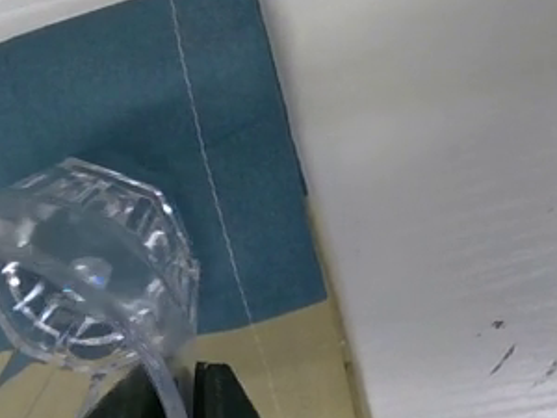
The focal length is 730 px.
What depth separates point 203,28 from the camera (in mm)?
206

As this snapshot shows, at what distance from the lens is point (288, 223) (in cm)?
21.5

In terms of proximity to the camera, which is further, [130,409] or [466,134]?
[466,134]

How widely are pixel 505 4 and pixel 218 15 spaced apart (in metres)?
0.076

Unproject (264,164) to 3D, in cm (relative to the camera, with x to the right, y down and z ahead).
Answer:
(-0.4, -1.2, 21.2)

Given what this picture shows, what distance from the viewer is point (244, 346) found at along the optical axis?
0.223m

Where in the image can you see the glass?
(86, 274)

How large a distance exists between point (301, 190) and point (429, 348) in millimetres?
62

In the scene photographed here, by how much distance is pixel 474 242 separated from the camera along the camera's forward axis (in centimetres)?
21.6

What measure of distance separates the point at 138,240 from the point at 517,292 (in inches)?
4.37

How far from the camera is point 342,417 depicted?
0.227 meters

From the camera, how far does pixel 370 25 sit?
0.674 feet

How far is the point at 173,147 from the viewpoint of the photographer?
0.696 ft

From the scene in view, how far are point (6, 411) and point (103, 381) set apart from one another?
0.038 meters

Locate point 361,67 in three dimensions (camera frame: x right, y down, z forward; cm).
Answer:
(2.2, -3.8, 20.7)

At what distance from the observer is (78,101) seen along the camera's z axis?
0.691 ft

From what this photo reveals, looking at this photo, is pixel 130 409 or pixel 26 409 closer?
pixel 130 409
